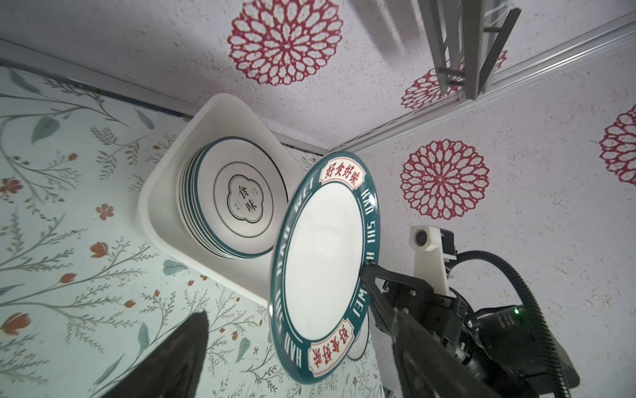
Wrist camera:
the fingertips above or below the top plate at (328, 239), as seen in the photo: Below
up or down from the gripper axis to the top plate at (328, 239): Down
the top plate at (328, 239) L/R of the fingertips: Right
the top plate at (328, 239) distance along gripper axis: 97 millimetres
